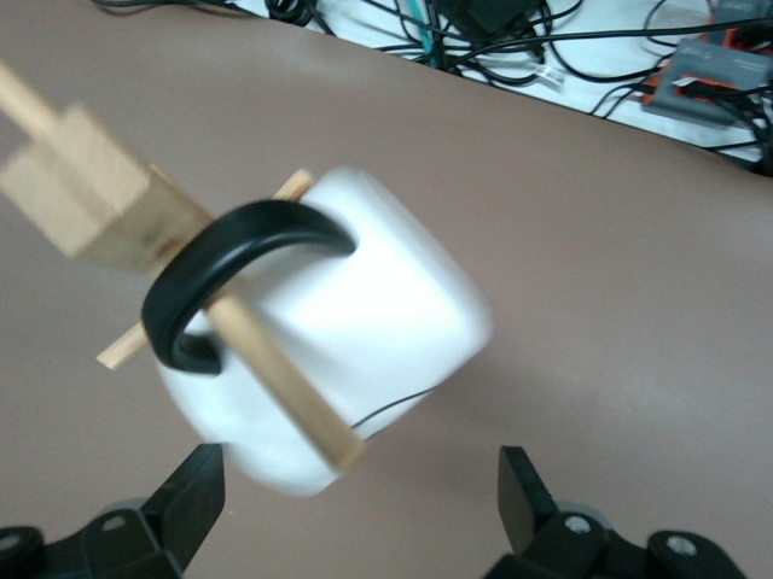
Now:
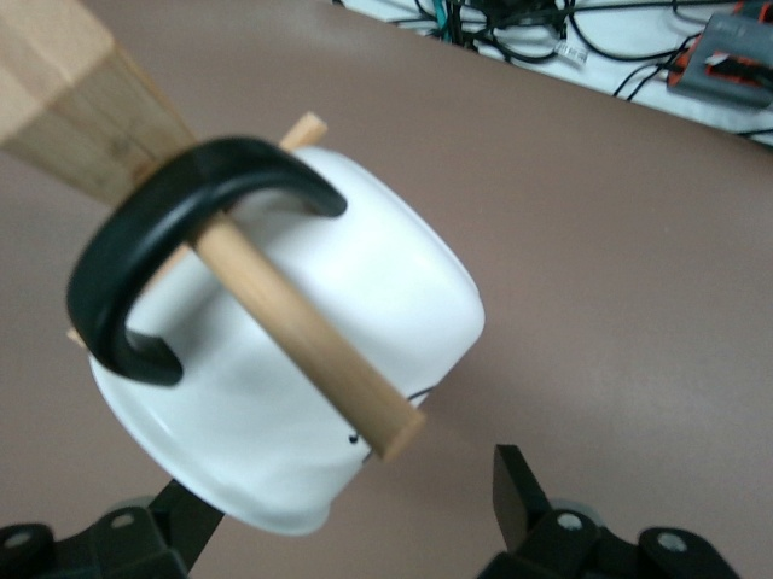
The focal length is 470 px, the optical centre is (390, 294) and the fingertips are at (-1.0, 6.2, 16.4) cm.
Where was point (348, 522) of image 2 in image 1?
[351, 508]
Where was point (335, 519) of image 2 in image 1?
[337, 501]
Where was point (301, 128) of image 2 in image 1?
[295, 180]
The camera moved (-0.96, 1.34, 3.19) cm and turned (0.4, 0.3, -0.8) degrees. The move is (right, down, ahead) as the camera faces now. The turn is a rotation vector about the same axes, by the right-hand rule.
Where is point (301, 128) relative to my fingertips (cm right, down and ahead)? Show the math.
Same point in image 1: (295, 180)
Lens distortion: small
Without the rotation = (295, 180) rotated by (-0.4, -0.3, 0.8) degrees = (294, 182)
Shift in y = 182 - 128 = 54 px
Pixels from centre = 182 - 294 = -112 px
Depth = (focal length * move down - pixels from centre * move ahead) / shift = (470 * 1.34 - (-112) * 3.19) / 54 = (629.8 - (-357.28)) / 54 = 987.08 / 54 = 18.3 cm
Right of the camera = (x - centre x) * depth / focal length = (301 - 390) * 18.3 / 470 = -3.5 cm
Down from the camera = (y - centre y) * depth / focal length = (128 - 294) * 18.3 / 470 = -6.5 cm
From the fingertips = (right, down, depth) - fingertips = (-3.5, -6.5, 18.3) - (-1.0, 6.2, 16.4) = (-2.5, -12.7, 1.9) cm
Would the fingertips close on that exact spot? no
